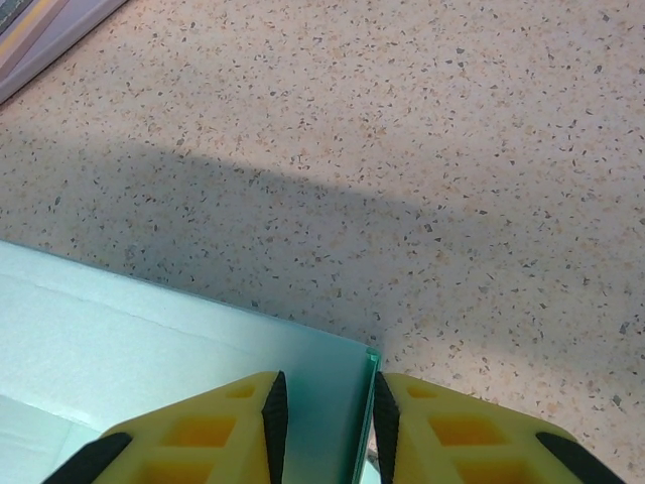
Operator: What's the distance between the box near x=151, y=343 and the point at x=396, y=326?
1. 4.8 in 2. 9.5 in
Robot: 1. 4.8 in
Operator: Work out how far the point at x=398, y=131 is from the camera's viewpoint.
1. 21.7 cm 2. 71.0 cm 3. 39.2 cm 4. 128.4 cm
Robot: 1. 21.7 cm
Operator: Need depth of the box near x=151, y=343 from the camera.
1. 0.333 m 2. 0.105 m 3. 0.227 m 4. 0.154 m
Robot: 2. 0.105 m
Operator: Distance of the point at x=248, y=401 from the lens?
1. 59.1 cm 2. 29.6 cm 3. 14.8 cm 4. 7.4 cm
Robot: 4. 7.4 cm
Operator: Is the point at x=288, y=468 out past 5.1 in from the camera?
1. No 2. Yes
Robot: 1. No
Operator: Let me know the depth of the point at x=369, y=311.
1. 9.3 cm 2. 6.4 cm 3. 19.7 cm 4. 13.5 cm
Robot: 3. 19.7 cm
